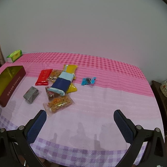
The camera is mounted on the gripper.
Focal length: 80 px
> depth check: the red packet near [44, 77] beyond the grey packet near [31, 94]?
yes
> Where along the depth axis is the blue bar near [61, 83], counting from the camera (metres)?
0.275 metres
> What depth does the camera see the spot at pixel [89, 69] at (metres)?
0.412 metres
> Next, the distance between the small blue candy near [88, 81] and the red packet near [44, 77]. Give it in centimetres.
19.9 centimetres
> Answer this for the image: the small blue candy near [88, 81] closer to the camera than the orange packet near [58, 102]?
no
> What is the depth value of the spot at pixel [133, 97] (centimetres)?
30.3 centimetres
